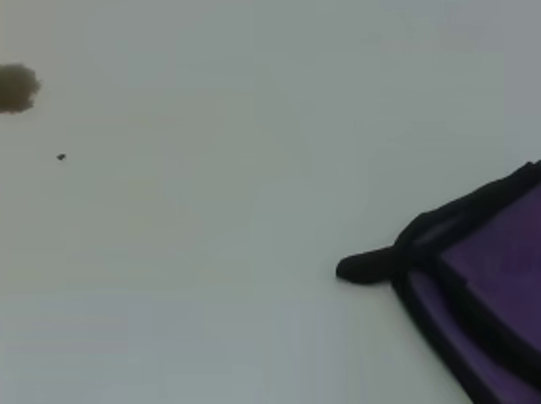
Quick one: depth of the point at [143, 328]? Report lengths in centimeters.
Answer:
54.1cm
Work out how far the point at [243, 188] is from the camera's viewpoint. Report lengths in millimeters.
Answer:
591mm
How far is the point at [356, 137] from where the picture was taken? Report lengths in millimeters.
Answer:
614mm
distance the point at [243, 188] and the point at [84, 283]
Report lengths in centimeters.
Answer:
9.4cm
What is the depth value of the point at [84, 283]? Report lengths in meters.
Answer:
0.554m
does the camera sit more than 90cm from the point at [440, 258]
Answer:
no
